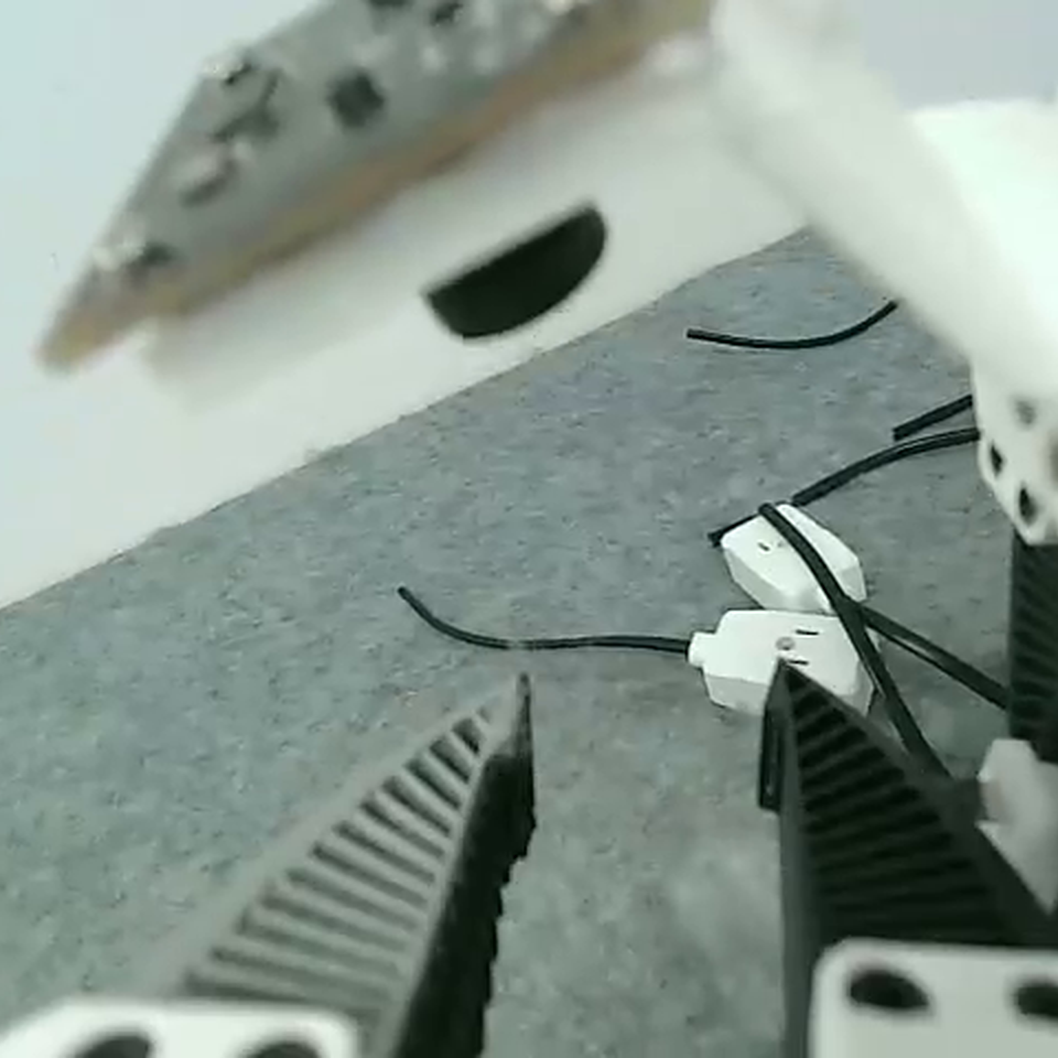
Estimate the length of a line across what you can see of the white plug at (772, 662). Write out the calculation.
Physical size ≈ 5.4 cm
Endpoints: (691, 662), (858, 662)
Apparent size = 858 - 691 = 167 px
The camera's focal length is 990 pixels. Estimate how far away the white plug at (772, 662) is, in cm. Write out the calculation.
Depth = focal length × physical size / apparent size = 990 × 5.4 / 167 = 32.0 cm
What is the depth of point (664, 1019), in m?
0.245
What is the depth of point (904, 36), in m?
0.555
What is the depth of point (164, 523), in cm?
46.5
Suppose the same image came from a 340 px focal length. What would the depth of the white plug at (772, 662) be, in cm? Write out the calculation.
Depth = focal length × physical size / apparent size = 340 × 5.4 / 167 = 11.0 cm
